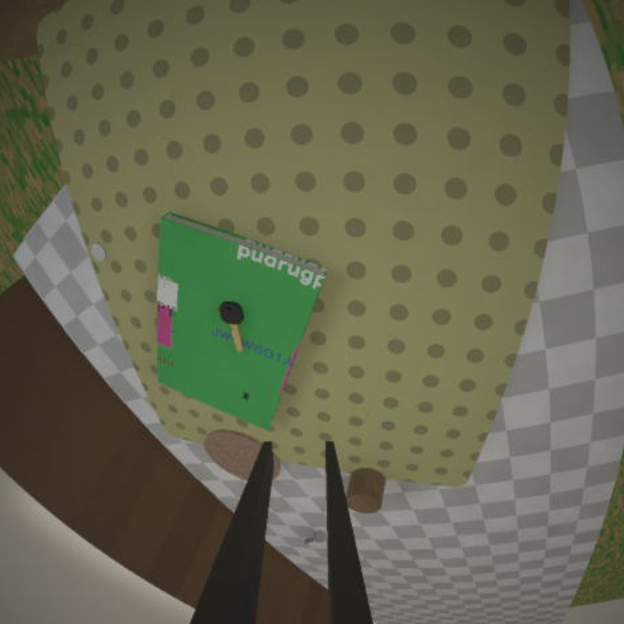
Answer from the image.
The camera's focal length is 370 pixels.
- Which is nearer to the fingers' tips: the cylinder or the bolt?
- The cylinder
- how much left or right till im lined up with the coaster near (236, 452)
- 8.6 centimeters to the left
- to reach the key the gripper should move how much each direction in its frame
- 5.6 centimeters to the left, 3.6 centimeters up, 12.1 centimeters forward
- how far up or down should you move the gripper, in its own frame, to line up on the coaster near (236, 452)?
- 15.2 centimeters down
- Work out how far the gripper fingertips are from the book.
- 16.7 centimeters
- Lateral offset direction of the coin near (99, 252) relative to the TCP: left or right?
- Left
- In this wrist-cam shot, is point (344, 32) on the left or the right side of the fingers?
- Right
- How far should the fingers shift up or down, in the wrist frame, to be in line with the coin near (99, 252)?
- 9.3 centimeters up
